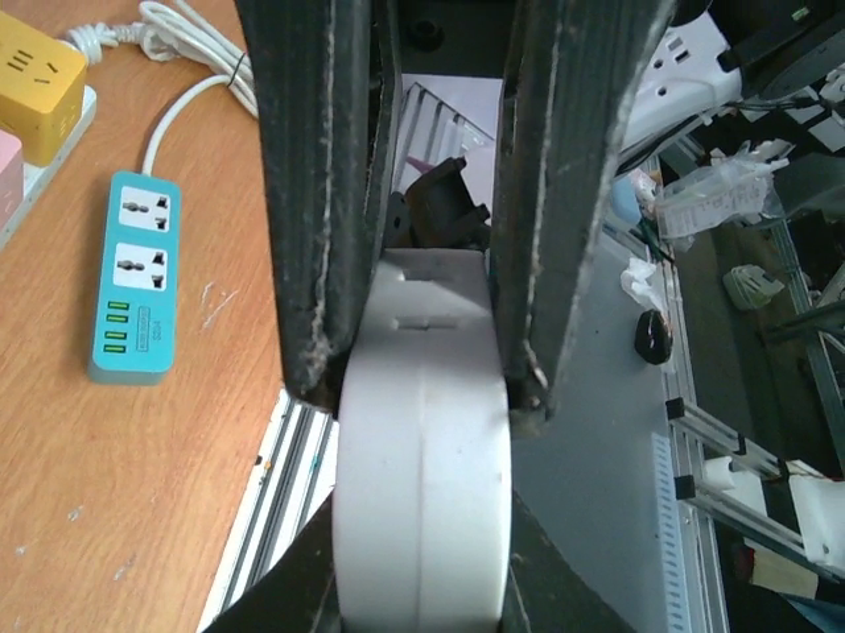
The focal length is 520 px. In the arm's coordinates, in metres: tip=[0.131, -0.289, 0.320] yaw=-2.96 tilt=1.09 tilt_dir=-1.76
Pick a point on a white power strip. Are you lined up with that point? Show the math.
White power strip: at (36, 177)
Where the gripper would land, going straight down: (141, 568)
Offset right in the picture ≈ -0.132 m
Offset up in the picture ≈ 0.233 m
Picture right, in the arm's axes = (cos(yaw), sin(yaw)) = (cos(-2.96), sin(-2.96)) = (-0.984, -0.181)
Picture up, in the arm's axes = (-sin(yaw), cos(yaw)) = (0.181, -0.984)
Move = offset right × picture right + offset up × picture up = -0.132 × (-0.984, -0.181) + 0.233 × (0.181, -0.984) = (0.172, -0.205) m
Goal = tip + move = (0.131, -0.289) + (0.172, -0.205) = (0.303, -0.494) m
Length of the move = √(0.172² + (-0.205)²) = 0.268 m
Lined up (within 0.02 m)? 0.268 ≥ 0.02, so no
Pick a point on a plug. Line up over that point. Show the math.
Plug: at (42, 71)
Where the gripper would land, going straight down: (141, 568)
Offset right in the picture ≈ -0.141 m
Offset up in the picture ≈ 0.268 m
Picture right, in the arm's axes = (cos(yaw), sin(yaw)) = (cos(-2.96), sin(-2.96)) = (-0.984, -0.181)
Picture up, in the arm's axes = (-sin(yaw), cos(yaw)) = (0.181, -0.984)
Move = offset right × picture right + offset up × picture up = -0.141 × (-0.984, -0.181) + 0.268 × (0.181, -0.984) = (0.187, -0.238) m
Goal = tip + move = (0.131, -0.289) + (0.187, -0.238) = (0.318, -0.527) m
Length of the move = √(0.187² + (-0.238)²) = 0.303 m
Lined up to begin with (within 0.02 m)? 0.303 ≥ 0.02, so no
